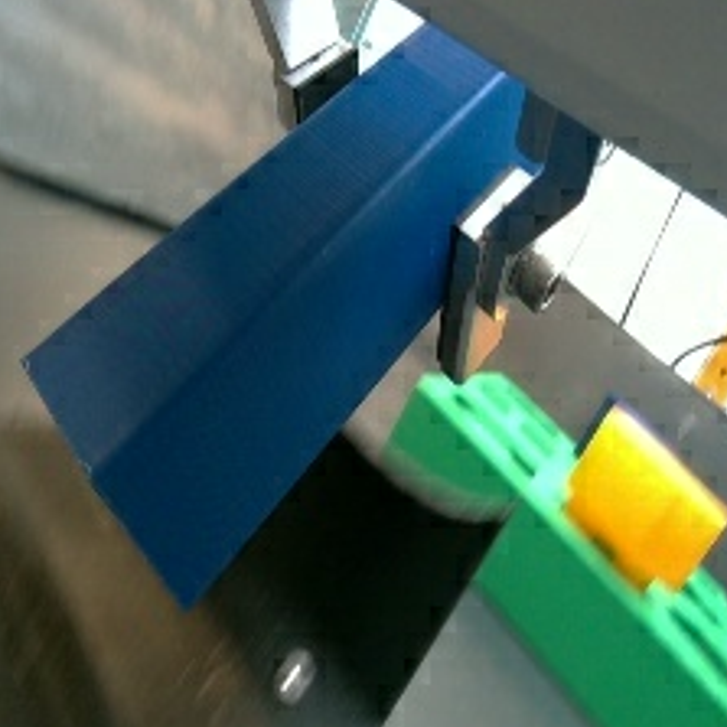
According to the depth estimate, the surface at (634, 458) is 255 millimetres from the camera.
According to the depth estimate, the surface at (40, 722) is 107 millimetres from the camera.
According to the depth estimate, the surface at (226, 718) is 131 millimetres from the camera.
